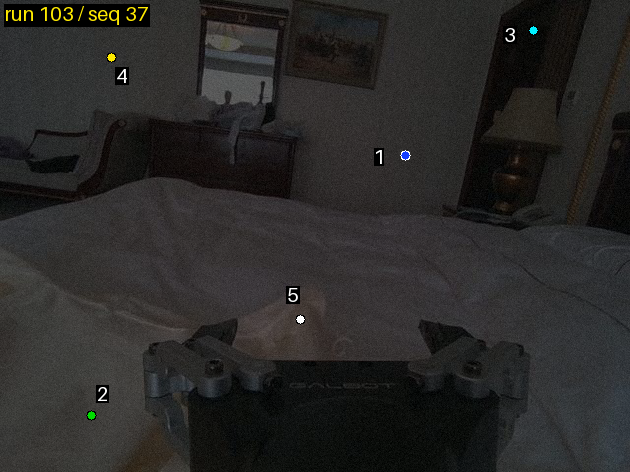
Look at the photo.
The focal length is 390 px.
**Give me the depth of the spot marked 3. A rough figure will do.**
3.1 m

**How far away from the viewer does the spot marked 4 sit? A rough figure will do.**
3.4 m

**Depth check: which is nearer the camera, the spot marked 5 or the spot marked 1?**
The spot marked 5

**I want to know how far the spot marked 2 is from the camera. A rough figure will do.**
0.4 m

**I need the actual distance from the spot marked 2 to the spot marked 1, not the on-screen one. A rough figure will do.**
3.5 m

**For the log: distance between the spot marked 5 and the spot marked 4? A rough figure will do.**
3.7 m

